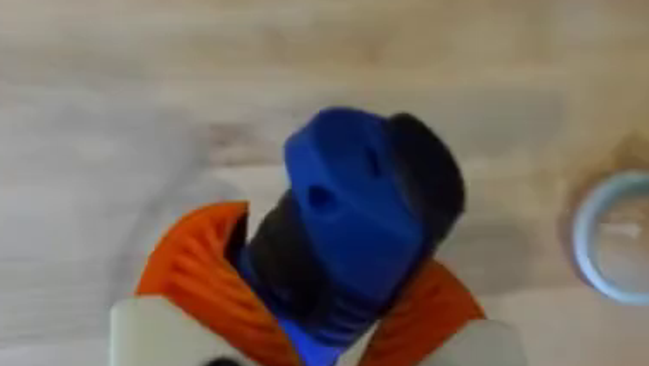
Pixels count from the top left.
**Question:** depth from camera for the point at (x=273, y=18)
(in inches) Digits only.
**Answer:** 15.1

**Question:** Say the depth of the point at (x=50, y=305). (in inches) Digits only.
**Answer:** 14.3

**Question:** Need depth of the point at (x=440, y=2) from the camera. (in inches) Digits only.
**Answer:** 15.6

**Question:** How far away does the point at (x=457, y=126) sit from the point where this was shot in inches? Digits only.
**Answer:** 15.7

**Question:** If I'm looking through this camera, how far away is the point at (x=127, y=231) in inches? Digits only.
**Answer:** 14.6

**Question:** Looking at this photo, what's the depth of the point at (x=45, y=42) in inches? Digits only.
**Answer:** 14.3

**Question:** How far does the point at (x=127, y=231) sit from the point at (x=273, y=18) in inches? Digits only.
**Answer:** 6.0

